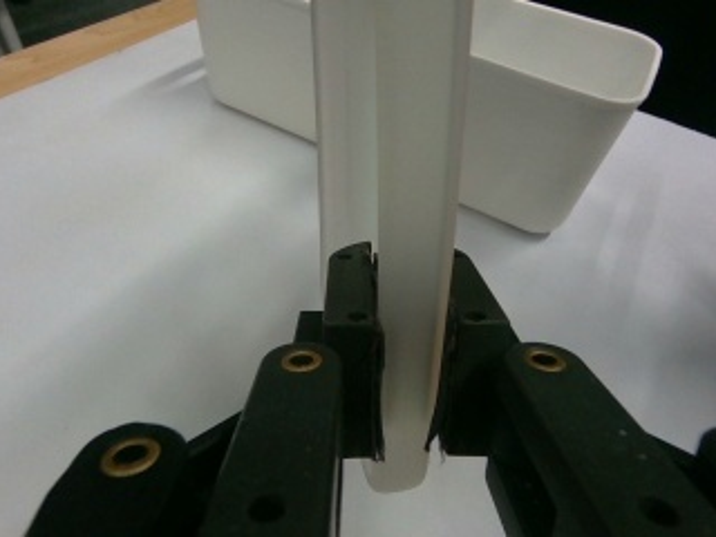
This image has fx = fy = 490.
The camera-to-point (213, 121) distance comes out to 13 in.
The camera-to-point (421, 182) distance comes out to 3 in.
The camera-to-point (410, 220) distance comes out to 3 in.
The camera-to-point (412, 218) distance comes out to 3 in.
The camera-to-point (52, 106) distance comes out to 13 in.
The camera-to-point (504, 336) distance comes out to 3 in.
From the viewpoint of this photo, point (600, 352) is 10 in away.
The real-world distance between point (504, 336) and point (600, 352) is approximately 8 in.
